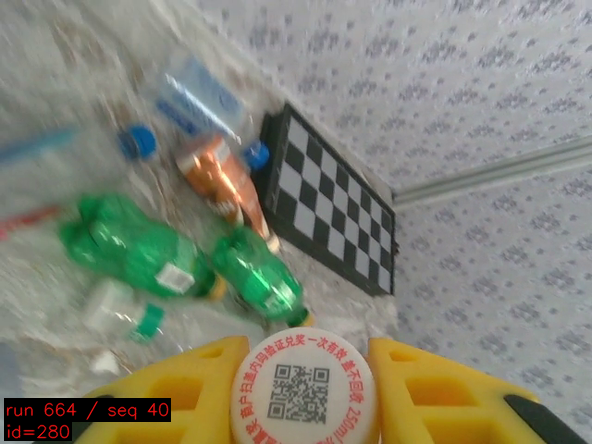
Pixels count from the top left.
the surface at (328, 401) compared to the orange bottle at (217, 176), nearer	The surface at (328, 401).
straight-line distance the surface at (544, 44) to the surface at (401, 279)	53 centimetres.
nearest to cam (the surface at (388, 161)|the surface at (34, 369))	The surface at (34, 369).
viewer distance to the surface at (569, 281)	66 centimetres.
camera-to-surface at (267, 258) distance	40 centimetres.
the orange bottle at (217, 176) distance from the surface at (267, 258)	10 centimetres.
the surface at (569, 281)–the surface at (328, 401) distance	77 centimetres.
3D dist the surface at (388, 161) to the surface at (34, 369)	72 centimetres.
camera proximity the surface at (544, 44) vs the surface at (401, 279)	The surface at (544, 44).
